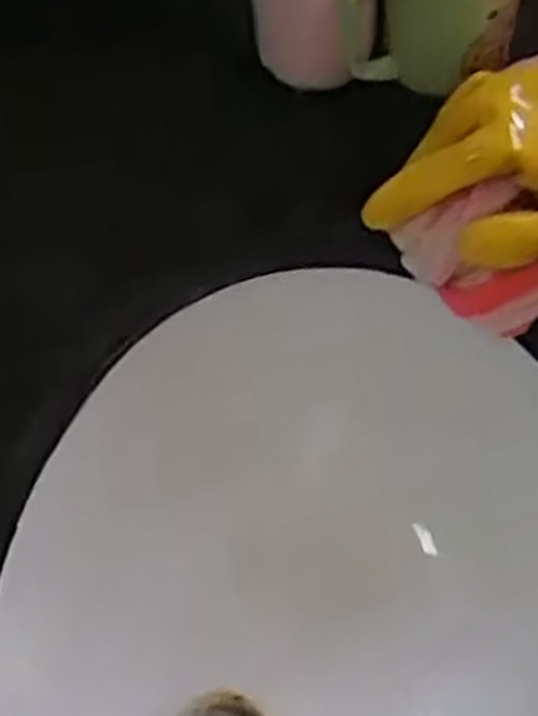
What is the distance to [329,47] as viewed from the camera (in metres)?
0.60

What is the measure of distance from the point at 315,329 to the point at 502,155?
0.477 ft

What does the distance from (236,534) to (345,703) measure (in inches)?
4.62

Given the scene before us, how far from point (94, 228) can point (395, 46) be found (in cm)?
22.4

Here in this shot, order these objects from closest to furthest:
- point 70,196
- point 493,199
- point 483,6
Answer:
point 493,199, point 483,6, point 70,196

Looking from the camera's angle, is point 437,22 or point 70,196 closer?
point 437,22

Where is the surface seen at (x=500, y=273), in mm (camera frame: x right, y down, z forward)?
(118, -42, 526)

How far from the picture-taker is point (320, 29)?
592mm

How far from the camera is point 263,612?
1.999ft

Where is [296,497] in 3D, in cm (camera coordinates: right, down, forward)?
(1.6, 8.2, 61.0)

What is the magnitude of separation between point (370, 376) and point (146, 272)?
17.9cm

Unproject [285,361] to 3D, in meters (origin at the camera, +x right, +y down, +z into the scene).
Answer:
(0.010, 0.002, 0.593)

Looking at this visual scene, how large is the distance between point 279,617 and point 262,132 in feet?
1.00

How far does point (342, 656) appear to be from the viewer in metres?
0.61

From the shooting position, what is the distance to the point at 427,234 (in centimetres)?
52.8

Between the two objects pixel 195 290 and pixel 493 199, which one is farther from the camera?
pixel 195 290

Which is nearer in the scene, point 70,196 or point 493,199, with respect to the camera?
point 493,199

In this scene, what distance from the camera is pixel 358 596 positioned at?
2.025ft

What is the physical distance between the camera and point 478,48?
60.3 cm

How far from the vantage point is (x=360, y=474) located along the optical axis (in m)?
0.61

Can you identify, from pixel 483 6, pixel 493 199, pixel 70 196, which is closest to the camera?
pixel 493 199

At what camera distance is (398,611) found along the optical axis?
0.61 meters

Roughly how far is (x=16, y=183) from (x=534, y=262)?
0.33 meters
